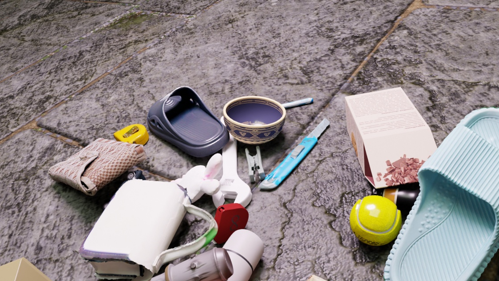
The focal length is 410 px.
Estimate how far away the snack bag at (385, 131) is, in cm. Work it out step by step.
Endpoints: (376, 91), (408, 182)
True size ~ 15.0 cm
Apparent size = sqrt((408 - 376)**2 + (182 - 91)**2) = 96 px
Distance from the camera = focal length * true size / apparent size = 410 * 15.0 / 96 = 64.1 cm
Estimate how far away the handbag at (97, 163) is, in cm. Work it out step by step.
Endpoints: (49, 174), (146, 155)
True size ~ 18.0 cm
Apparent size = sqrt((146 - 49)**2 + (174 - 155)**2) = 99 px
Distance from the camera = focal length * true size / apparent size = 410 * 18.0 / 99 = 74.5 cm
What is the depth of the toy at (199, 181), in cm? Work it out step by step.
Endpoints: (170, 182), (218, 153)
True size ~ 9.2 cm
Apparent size = sqrt((218 - 170)**2 + (182 - 153)**2) = 56 px
Distance from the camera = focal length * true size / apparent size = 410 * 9.2 / 56 = 67.4 cm
